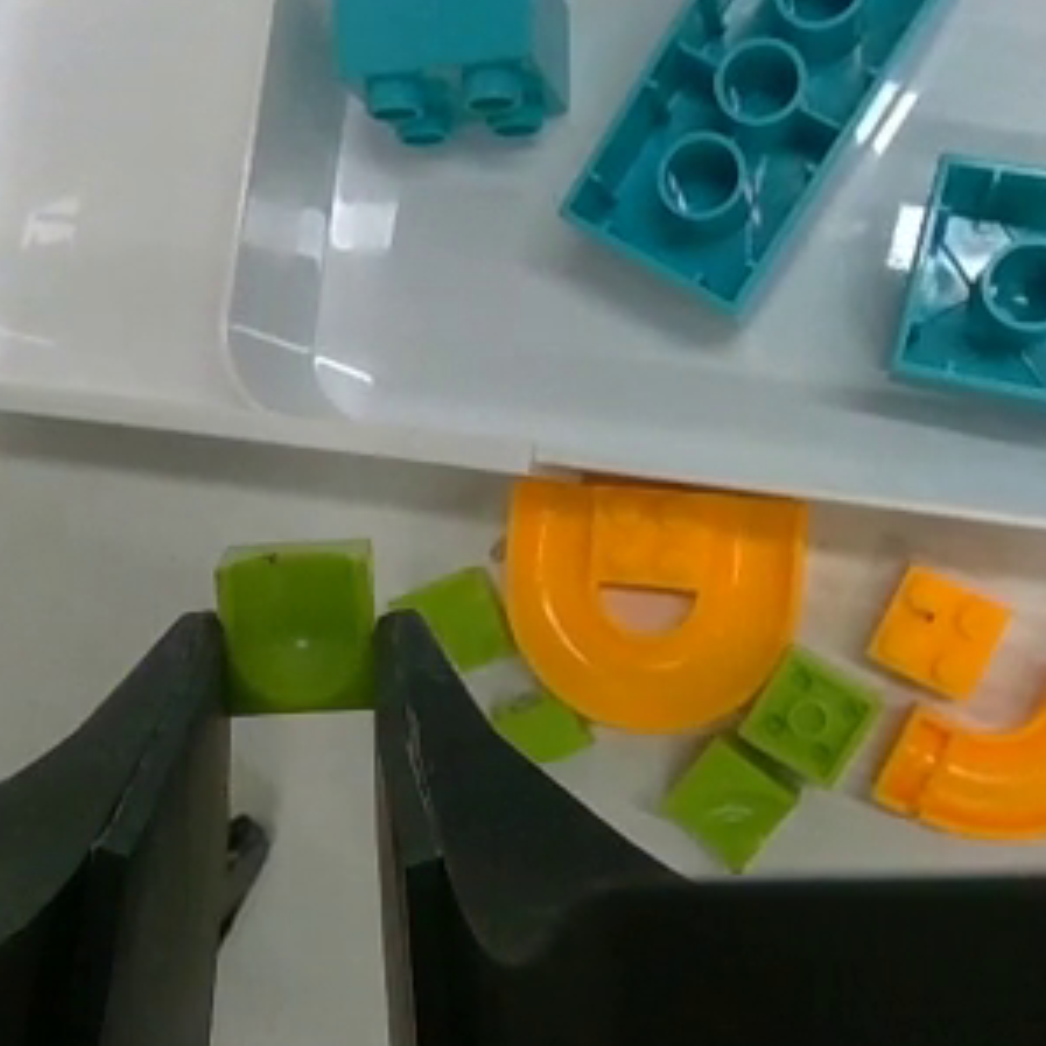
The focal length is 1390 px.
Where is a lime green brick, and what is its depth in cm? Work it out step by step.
Position in the image: (295, 603)
Edges: (295, 547), (295, 711)
Apparent span = 711 − 547 = 164 px
Actual span ≈ 1.7 cm
Distance from the camera = focal length × actual span / apparent span = 1390 × 1.7 / 164 = 14.4 cm
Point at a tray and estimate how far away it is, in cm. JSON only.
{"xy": [110, 201], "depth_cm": 26.8}
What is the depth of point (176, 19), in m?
0.26
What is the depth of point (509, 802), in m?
0.09
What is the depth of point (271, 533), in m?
0.26
